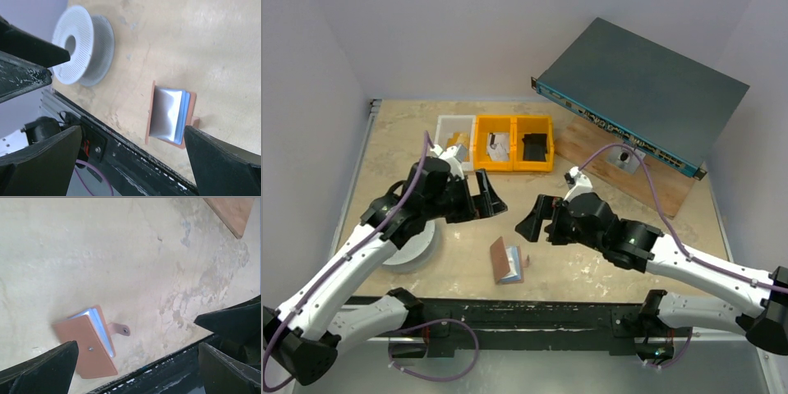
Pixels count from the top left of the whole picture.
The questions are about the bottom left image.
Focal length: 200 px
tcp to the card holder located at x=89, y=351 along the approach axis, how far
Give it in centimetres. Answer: ~7.7 cm
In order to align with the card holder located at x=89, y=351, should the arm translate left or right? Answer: left
